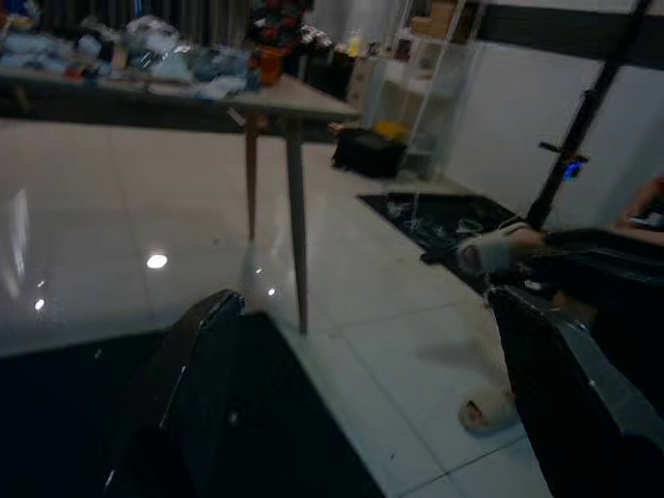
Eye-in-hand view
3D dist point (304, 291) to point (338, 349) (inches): 8.3
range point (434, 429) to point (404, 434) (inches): 3.6
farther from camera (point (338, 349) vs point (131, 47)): point (338, 349)
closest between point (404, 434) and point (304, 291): point (404, 434)
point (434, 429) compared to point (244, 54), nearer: point (434, 429)
